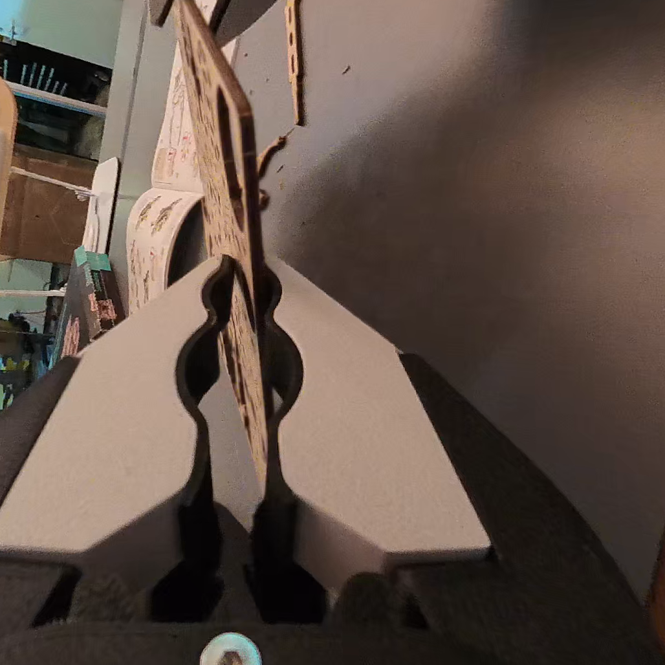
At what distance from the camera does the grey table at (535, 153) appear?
About 14.7 cm.
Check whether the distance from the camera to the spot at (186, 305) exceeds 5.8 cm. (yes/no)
Yes.
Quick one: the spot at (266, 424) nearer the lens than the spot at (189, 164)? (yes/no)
Yes.
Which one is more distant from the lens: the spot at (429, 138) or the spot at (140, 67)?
The spot at (140, 67).
